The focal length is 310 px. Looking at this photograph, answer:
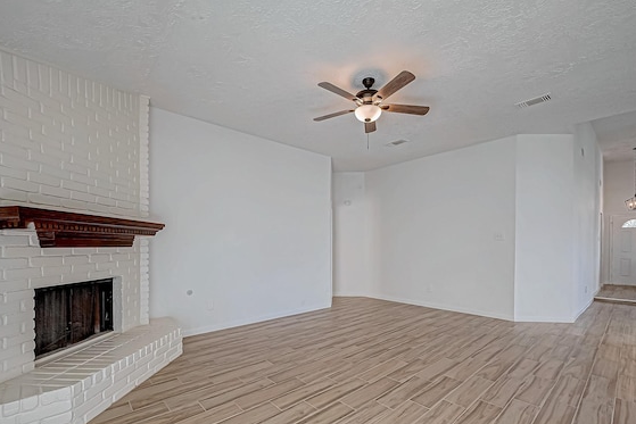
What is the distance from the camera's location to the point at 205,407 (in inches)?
91.4

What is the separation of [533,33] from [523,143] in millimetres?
2951

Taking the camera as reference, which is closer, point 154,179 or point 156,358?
point 156,358

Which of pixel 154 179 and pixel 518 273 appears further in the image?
pixel 518 273

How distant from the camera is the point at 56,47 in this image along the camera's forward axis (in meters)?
2.50

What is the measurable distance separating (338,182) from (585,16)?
5.37 meters

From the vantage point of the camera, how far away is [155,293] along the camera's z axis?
3697 millimetres

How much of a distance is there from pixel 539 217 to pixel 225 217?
15.5 feet

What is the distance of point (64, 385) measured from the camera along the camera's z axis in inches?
81.2

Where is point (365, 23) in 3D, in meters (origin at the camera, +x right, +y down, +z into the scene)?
(0.34, -1.34, 2.29)

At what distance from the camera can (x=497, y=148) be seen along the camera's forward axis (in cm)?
514

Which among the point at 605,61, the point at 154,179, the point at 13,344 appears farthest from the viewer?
the point at 154,179

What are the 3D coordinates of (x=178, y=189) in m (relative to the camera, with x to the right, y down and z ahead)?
(-1.79, -0.29, 3.99)

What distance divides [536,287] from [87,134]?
6.13 meters

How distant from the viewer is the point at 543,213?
4.84 meters

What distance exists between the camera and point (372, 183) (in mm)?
7097

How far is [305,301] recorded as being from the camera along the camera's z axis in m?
5.42

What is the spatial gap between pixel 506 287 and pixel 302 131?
399 centimetres

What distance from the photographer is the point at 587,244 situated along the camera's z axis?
587cm

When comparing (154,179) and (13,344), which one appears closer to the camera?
(13,344)

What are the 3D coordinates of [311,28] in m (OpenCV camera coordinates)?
(-0.05, -1.34, 2.35)

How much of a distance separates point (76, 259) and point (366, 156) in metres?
4.71

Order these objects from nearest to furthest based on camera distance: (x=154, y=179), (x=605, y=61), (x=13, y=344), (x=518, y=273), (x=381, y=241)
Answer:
(x=13, y=344)
(x=605, y=61)
(x=154, y=179)
(x=518, y=273)
(x=381, y=241)
